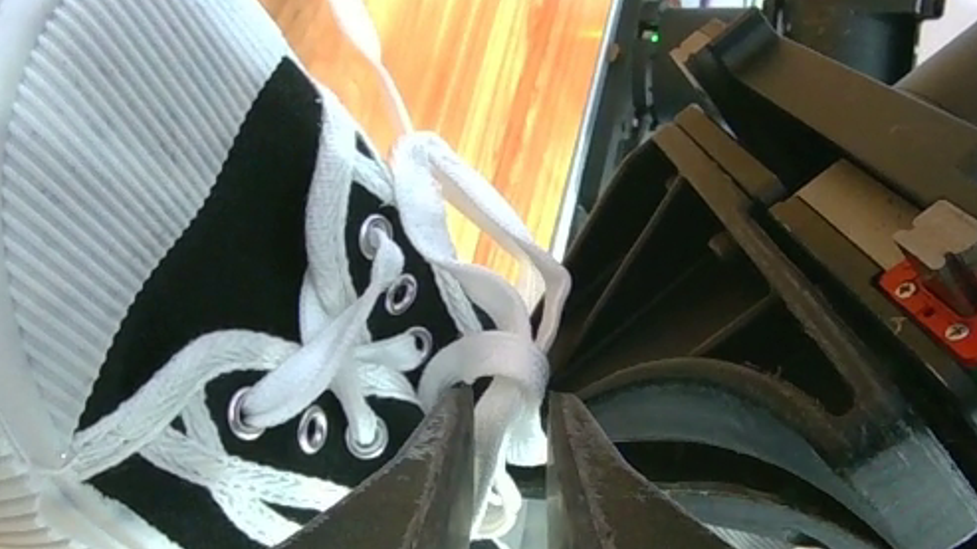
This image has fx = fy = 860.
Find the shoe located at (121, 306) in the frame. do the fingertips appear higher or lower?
lower
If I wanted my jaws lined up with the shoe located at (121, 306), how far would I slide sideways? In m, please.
0.054 to the left
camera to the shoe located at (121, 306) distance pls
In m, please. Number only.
0.118
